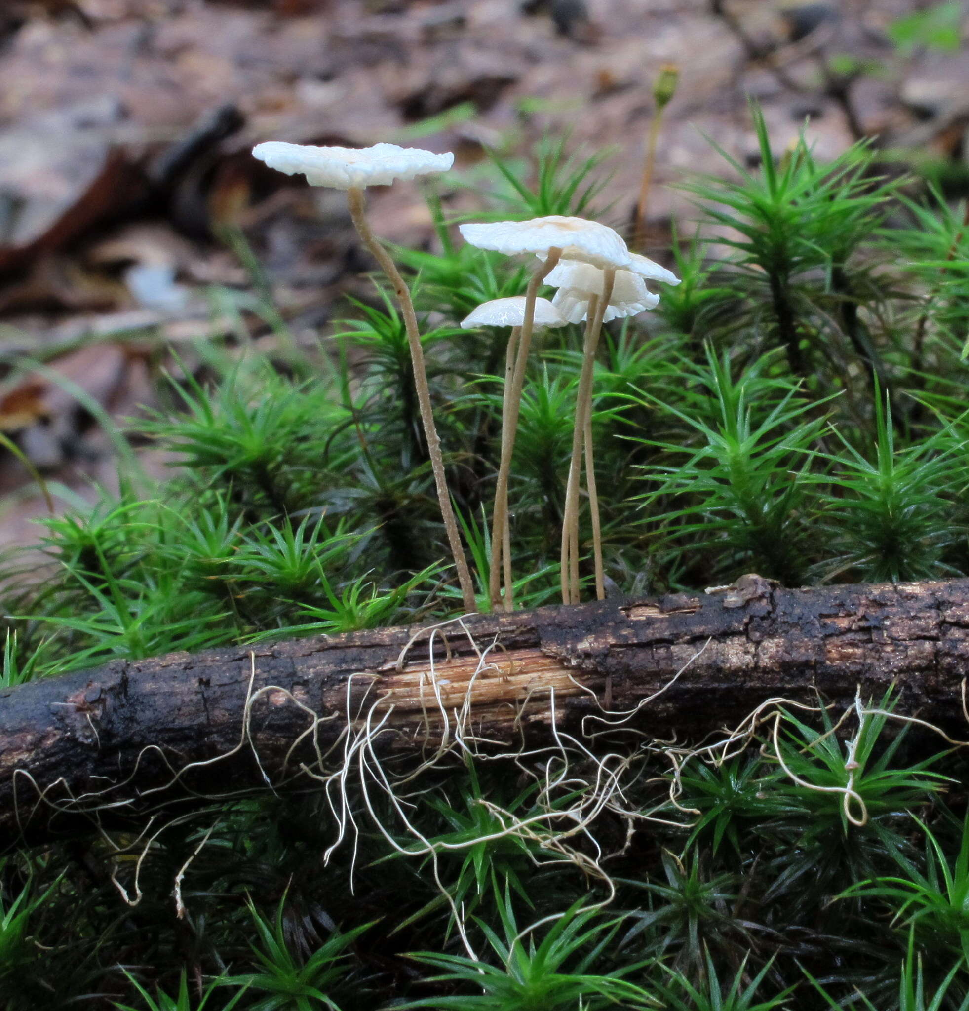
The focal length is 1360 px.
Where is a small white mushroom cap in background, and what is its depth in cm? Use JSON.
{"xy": [351, 163], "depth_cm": 12.0}
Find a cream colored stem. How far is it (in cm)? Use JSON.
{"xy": [420, 386], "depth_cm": 13.4}
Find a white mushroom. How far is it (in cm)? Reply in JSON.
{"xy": [354, 181], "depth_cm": 12.3}
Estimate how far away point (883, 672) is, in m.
0.13
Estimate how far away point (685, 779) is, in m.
0.13
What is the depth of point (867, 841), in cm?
12.5
